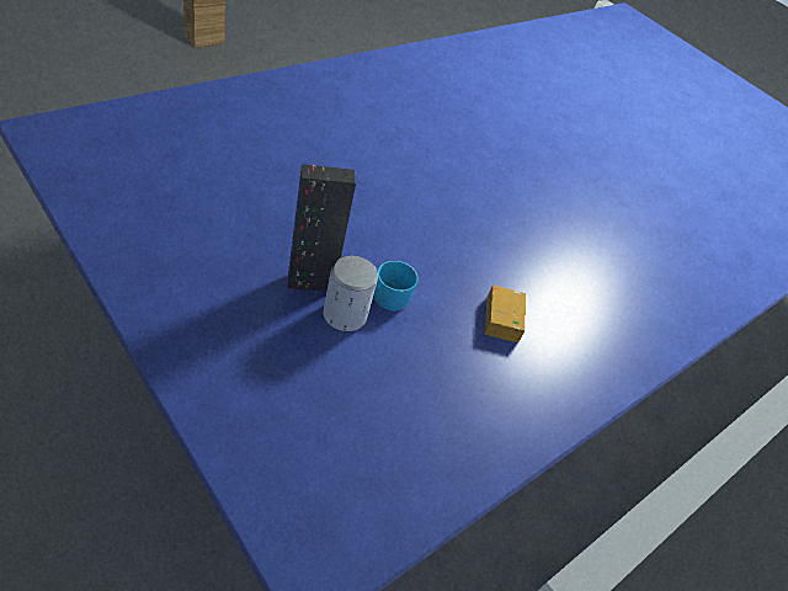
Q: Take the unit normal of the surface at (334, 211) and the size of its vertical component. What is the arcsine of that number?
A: 0°
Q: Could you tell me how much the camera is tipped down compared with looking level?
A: 47°
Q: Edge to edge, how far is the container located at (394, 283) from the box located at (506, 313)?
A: 13.6 cm
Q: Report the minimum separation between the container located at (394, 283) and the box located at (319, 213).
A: 6.7 cm
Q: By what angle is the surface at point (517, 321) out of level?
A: 1°
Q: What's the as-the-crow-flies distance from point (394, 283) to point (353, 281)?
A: 17.2 cm
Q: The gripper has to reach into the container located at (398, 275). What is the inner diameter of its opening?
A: 6.5 cm
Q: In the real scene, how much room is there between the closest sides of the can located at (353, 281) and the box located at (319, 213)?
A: 1.7 cm
